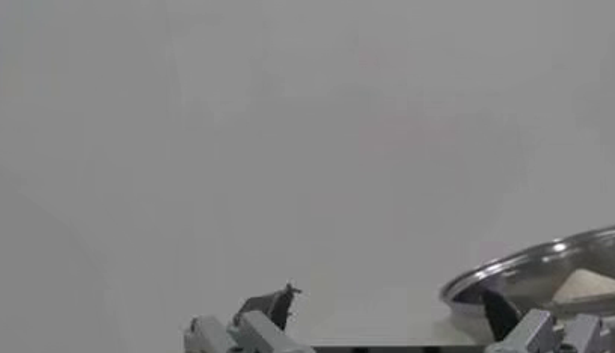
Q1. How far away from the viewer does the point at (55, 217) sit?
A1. 55.1 cm

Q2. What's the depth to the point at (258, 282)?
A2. 56.2 cm

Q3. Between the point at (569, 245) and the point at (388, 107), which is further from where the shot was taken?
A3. the point at (388, 107)

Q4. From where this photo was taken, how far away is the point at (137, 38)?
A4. 56.6 cm

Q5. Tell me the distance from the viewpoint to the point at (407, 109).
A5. 59.1 cm

